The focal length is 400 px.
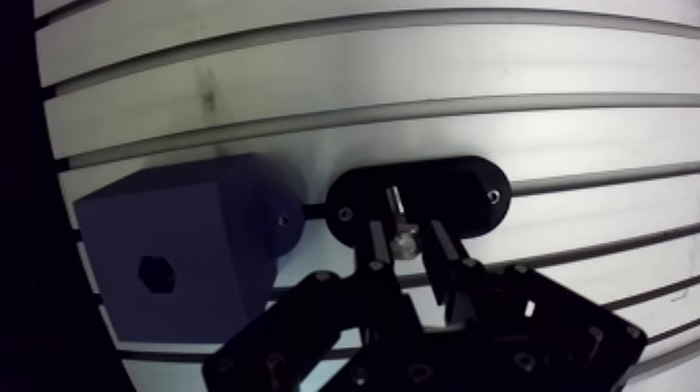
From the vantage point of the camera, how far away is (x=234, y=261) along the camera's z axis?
0.159 meters

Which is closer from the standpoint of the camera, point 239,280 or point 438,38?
point 239,280

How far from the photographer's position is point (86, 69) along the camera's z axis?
0.204 m

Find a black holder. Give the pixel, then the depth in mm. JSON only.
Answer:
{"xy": [463, 199], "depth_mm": 205}

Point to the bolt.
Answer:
(403, 245)

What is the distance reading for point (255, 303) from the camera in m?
0.180

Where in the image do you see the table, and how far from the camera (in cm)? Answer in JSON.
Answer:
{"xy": [417, 74], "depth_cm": 20.2}

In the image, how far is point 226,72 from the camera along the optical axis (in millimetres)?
204

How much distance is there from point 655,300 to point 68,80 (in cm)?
46.3

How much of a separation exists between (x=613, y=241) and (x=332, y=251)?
0.628 feet

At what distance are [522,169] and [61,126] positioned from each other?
0.289 meters

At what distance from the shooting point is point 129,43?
200mm

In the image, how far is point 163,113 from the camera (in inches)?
8.32

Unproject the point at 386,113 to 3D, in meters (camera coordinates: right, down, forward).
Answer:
(0.028, -0.047, 0.214)

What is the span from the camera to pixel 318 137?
0.700ft

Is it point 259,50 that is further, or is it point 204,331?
point 259,50

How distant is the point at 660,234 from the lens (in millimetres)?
228

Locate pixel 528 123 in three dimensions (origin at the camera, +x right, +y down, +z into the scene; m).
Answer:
(0.110, -0.043, 0.206)

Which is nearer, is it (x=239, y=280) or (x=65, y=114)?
(x=239, y=280)

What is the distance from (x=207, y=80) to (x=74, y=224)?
0.140 metres
